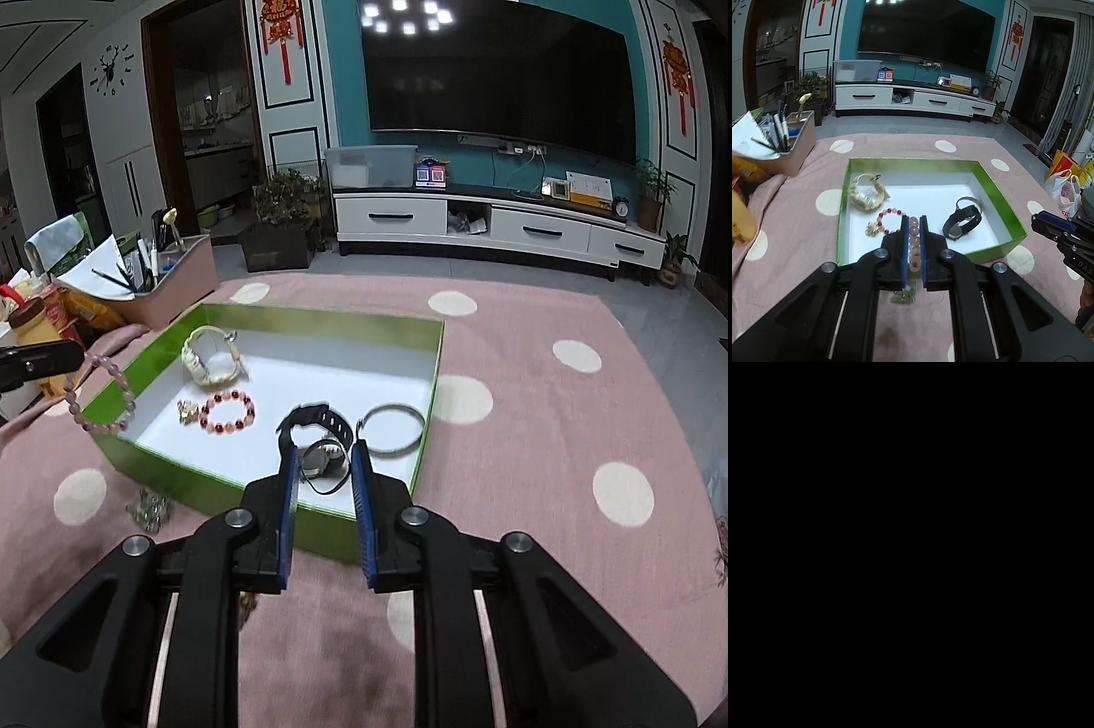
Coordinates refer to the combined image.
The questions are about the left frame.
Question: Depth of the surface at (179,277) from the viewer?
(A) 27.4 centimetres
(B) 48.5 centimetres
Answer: B

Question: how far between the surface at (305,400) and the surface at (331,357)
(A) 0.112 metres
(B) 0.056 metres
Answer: B

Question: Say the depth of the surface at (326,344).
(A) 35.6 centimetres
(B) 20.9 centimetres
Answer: A

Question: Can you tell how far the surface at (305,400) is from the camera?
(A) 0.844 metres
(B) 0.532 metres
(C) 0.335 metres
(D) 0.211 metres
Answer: C

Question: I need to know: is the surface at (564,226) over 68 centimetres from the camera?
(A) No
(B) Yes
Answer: B

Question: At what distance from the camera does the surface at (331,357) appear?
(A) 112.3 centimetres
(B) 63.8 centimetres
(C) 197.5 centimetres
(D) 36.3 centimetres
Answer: D

